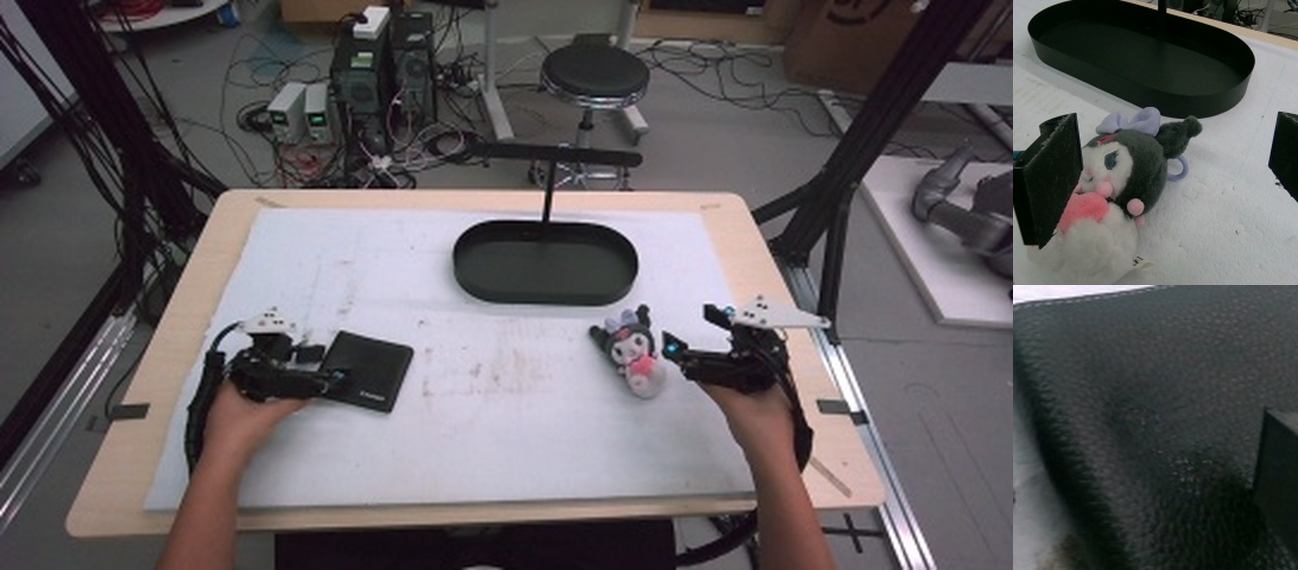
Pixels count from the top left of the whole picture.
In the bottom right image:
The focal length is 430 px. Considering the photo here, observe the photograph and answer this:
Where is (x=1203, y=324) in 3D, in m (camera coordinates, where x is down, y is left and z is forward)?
(-0.031, -0.014, 0.131)

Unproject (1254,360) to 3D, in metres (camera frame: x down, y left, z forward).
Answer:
(-0.020, -0.029, 0.131)

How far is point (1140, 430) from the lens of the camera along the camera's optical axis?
0.346 feet

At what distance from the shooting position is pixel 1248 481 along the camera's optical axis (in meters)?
0.110

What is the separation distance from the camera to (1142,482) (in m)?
0.099

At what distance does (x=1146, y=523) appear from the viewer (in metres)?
0.095

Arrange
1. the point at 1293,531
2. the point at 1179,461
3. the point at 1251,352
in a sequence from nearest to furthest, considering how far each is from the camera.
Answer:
the point at 1293,531
the point at 1179,461
the point at 1251,352

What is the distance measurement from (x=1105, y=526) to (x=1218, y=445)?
0.037 metres

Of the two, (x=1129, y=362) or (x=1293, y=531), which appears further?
(x=1129, y=362)

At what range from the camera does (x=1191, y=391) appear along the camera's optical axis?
11.7 centimetres

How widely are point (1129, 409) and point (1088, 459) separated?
1.8 centimetres

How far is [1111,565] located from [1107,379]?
4.6cm

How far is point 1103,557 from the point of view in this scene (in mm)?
91

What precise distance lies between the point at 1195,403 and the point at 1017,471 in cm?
5.0

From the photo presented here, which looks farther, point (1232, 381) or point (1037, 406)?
point (1232, 381)

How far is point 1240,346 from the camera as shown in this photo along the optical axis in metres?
0.132

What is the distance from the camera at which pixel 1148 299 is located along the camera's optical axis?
0.422 ft

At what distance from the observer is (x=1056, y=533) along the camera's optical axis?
0.333 feet

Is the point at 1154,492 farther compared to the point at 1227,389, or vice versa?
the point at 1227,389

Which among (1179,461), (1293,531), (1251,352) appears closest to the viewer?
(1293,531)

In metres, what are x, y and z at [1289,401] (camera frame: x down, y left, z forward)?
(-0.008, -0.038, 0.128)

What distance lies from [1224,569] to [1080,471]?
0.127ft
